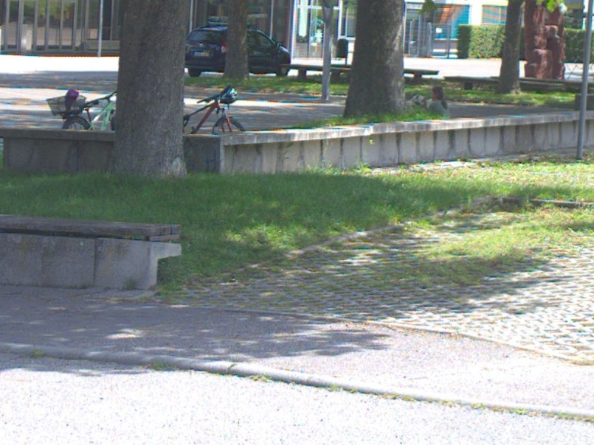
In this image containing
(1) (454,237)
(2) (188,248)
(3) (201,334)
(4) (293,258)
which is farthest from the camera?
(1) (454,237)

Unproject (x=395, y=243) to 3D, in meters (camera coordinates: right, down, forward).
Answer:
(0.71, 0.15, 18.41)

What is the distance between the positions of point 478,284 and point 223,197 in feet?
9.47

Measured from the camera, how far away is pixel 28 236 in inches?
652

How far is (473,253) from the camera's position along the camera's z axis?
58.1ft

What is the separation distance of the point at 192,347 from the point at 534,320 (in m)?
2.32

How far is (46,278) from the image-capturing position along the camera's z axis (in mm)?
16446

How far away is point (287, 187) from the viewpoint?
19.2 metres

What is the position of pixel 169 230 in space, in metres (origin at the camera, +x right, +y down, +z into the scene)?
(-0.81, 0.06, 16.10)

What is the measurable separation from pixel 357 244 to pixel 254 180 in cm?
178

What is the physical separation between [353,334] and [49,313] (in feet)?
6.77

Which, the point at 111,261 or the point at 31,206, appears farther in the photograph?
the point at 31,206

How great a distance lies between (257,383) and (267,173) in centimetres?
867

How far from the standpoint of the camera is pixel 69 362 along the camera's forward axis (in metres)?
13.6

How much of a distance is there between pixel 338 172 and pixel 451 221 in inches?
138

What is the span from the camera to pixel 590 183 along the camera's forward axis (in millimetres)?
23615

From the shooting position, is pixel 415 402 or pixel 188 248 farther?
pixel 188 248

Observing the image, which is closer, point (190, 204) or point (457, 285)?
point (457, 285)

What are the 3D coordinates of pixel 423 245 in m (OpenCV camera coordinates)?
(0.91, 0.16, 18.23)

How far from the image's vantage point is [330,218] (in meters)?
18.5

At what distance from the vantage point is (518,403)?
12.2 meters

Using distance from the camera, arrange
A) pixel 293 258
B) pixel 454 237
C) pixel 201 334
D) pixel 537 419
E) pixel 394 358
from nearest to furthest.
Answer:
pixel 537 419
pixel 394 358
pixel 201 334
pixel 293 258
pixel 454 237

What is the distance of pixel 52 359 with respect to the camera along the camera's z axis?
44.8 feet
